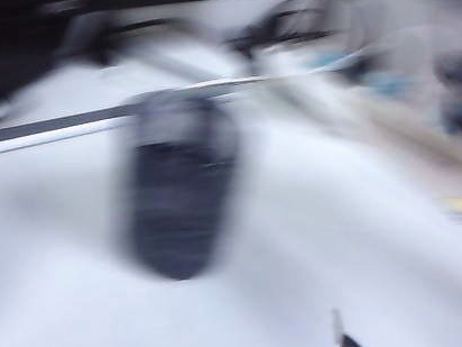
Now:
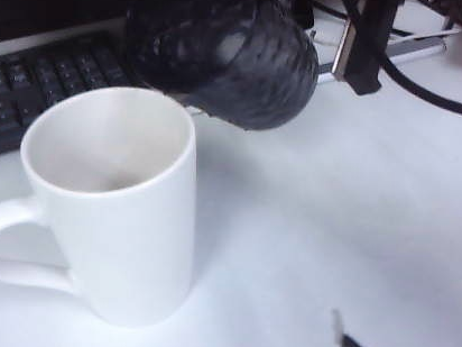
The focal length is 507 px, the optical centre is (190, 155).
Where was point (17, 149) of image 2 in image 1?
out of view
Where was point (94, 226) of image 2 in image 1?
out of view
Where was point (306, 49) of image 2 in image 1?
moved
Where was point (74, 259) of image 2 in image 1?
out of view
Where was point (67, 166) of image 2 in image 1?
out of view
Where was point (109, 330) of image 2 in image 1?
out of view
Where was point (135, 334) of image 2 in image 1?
out of view
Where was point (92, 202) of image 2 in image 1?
out of view
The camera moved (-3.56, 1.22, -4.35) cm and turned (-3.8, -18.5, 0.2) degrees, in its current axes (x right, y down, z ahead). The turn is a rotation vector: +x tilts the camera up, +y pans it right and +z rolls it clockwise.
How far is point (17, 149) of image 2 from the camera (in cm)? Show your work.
Match in image 1: out of view, so can't triangulate
Depth by eye ≈ 43.4 cm
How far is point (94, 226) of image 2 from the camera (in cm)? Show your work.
Match in image 1: out of view, so can't triangulate
Depth by eye ≈ 22.5 cm
